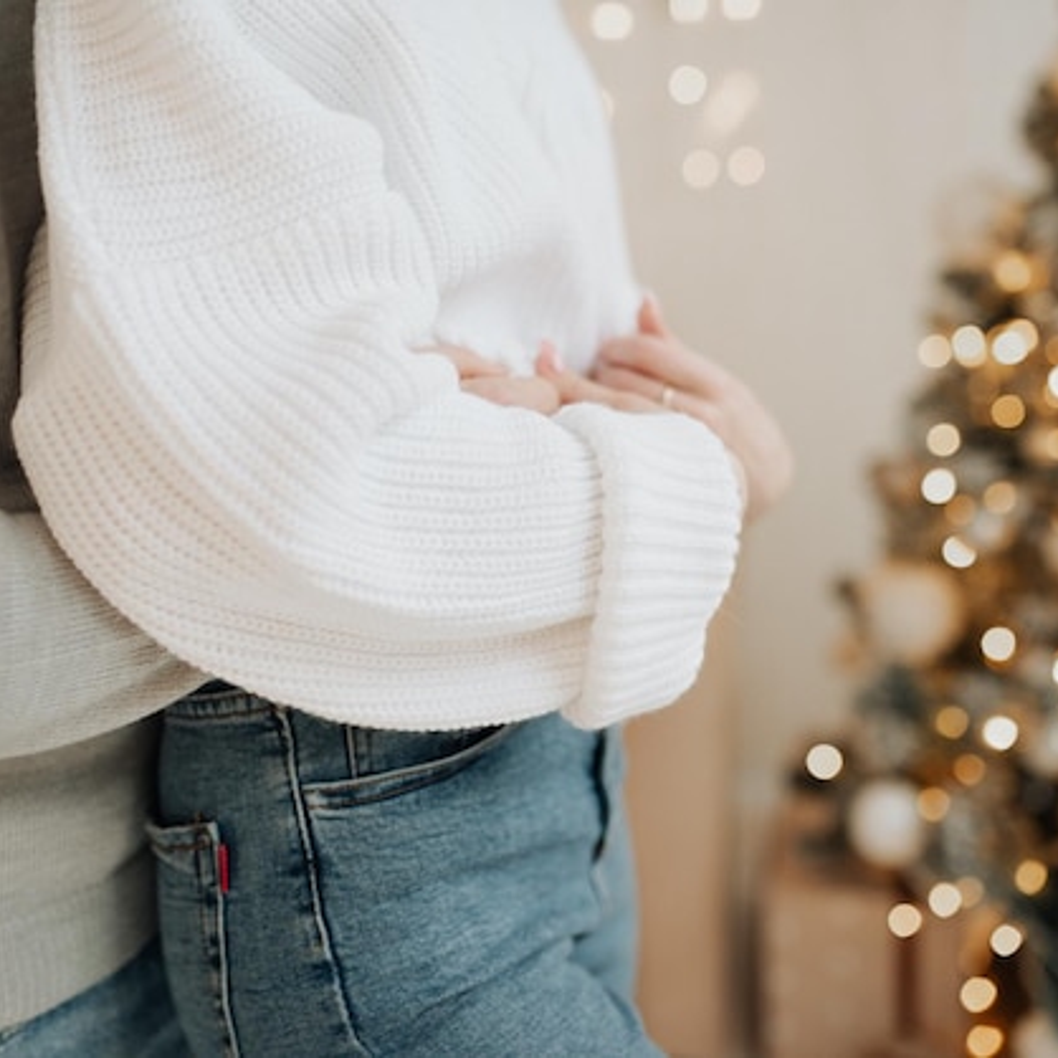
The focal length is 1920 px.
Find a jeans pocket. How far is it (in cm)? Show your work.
Position in the image: (401, 763)
Edges: (302, 790), (515, 730)
Span in pixels = sqrt((515 - 302)^2 + (790 - 730)^2) = 221 px
Physical span: about 10.0 cm
Depth = focal length * physical span / span in pixels = 1920 * 10.0 / 221 = 86.9 cm
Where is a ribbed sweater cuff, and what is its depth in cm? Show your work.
Position in the image: (654, 558)
Edges: (639, 712), (669, 416)
Span in pixels = sqrt((669 - 639)^2 + (712 - 416)^2) = 298 px
Physical span: about 13.0 cm
Depth = focal length * physical span / span in pixels = 1920 * 13.0 / 298 = 83.8 cm
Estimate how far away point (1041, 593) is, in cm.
162.9
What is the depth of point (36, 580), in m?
0.77
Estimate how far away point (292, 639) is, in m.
0.80
